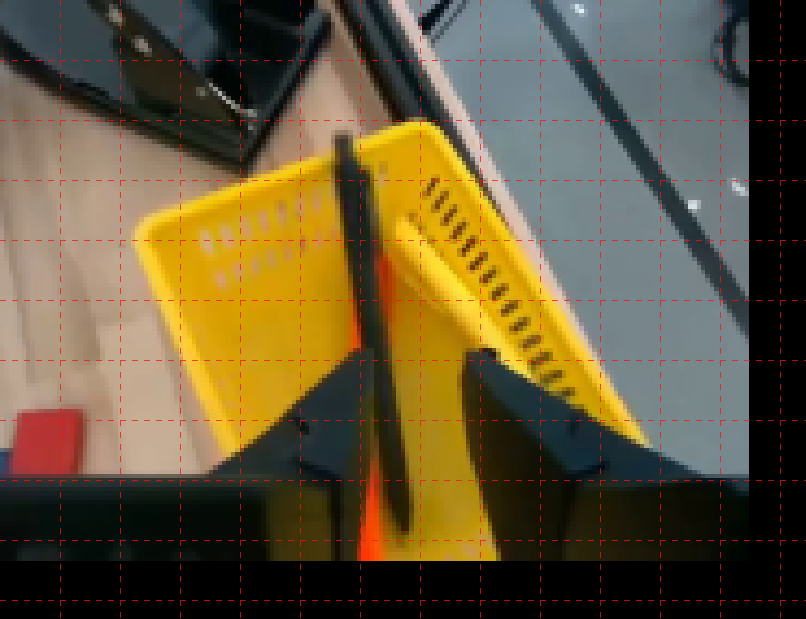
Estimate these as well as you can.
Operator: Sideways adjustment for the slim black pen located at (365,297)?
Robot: Left: 0.6 inches
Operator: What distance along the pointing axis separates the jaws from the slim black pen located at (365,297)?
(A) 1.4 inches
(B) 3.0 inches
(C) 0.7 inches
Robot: (B)
